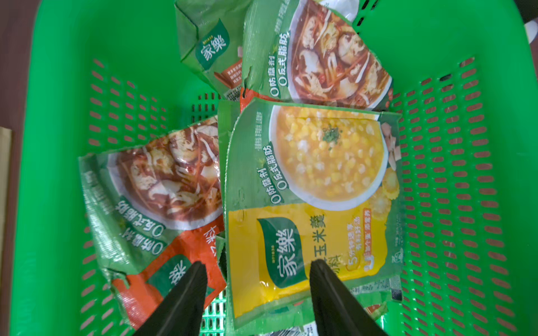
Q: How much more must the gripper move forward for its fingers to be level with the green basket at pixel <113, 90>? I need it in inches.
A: It's 2.3 in.
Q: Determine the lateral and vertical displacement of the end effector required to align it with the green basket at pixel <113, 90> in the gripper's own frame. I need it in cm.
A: You'd move 9.1 cm left and 7.5 cm up.
